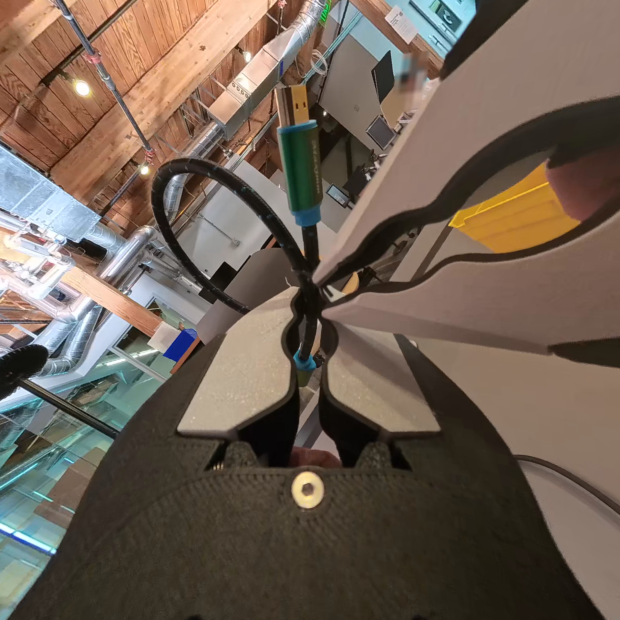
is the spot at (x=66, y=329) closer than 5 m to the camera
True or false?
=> true
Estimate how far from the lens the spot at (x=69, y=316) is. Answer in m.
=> Roughly 2.691 m.
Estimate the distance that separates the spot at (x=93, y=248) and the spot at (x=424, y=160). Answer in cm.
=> Around 425.9 cm, point to point.
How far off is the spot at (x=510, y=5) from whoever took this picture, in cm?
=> 4.7 cm or so.
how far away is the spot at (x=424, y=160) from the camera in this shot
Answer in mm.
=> The spot at (x=424, y=160) sits about 60 mm away.
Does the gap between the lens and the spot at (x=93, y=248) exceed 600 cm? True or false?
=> false
